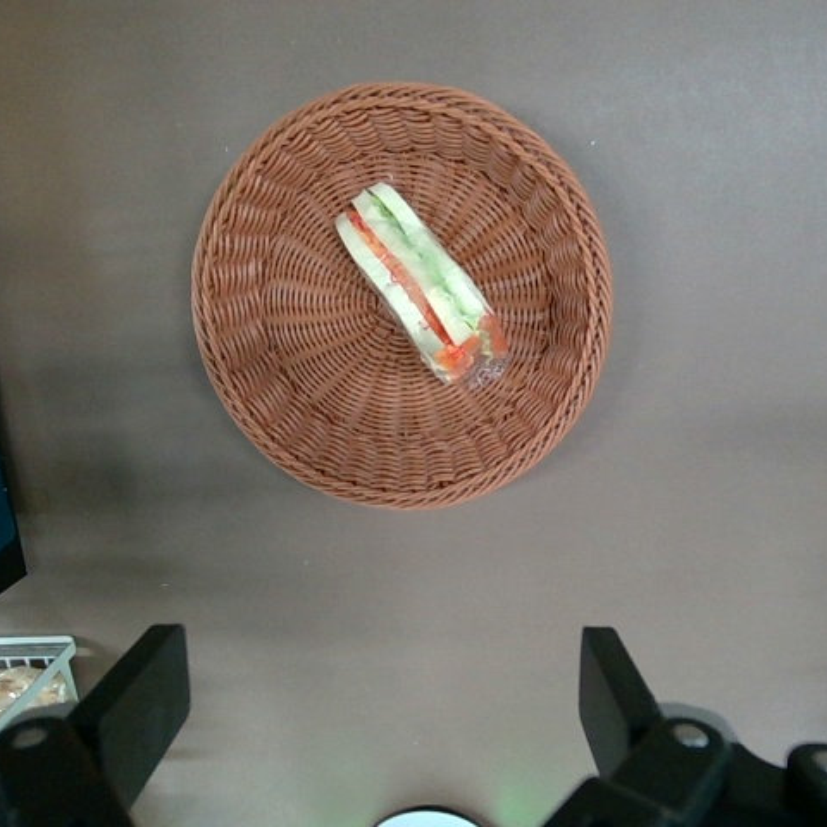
Looking at this photo, what's the depth of the sandwich? Give it in cm. Number only.
Answer: 41.1
To pick up the reddish-brown wicker basket, how wide is it across? Give it in cm. Number only.
Answer: 29.3
What's the as-the-crow-flies distance from the sandwich at [421, 285] to the reddish-brown wicker basket at [279, 345]? Give it in cm. Number only.
Answer: 15.9
What is the depth value of the reddish-brown wicker basket? Give it in cm. Number only.
Answer: 52.0
